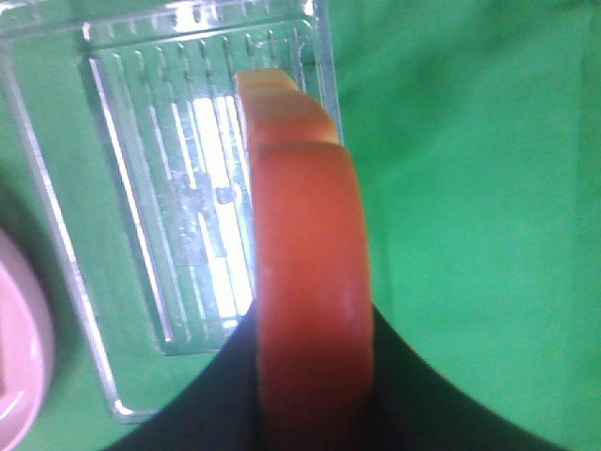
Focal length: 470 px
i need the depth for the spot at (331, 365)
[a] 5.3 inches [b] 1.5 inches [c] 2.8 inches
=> c
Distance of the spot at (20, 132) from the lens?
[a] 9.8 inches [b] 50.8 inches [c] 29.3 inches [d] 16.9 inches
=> a
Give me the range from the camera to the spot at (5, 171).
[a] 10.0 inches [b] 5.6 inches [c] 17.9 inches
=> a
